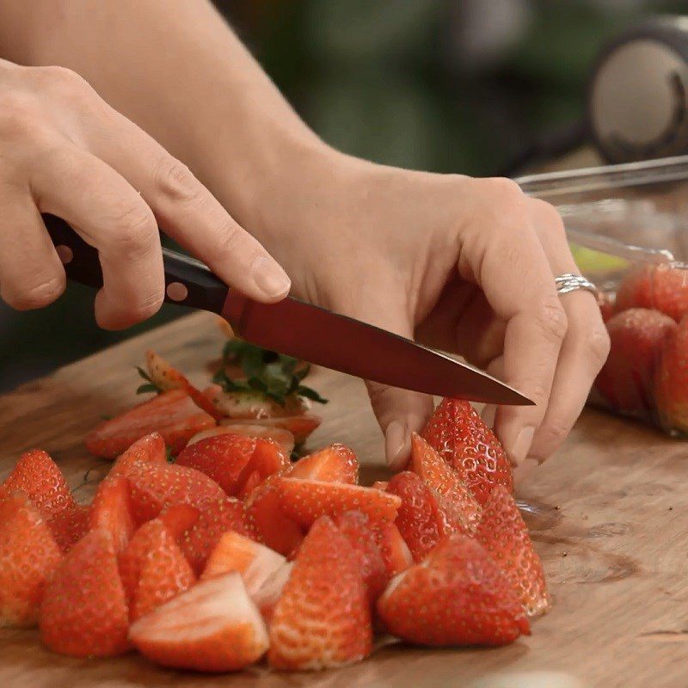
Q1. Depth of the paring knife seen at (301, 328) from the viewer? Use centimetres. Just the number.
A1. 60.2

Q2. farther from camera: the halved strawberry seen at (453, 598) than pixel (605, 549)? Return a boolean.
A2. False

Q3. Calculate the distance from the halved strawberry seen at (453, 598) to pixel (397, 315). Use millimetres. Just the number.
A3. 150

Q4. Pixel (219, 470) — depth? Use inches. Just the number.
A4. 23.5

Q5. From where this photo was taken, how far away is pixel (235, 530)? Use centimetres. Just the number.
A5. 54.9

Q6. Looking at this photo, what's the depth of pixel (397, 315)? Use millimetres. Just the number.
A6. 638

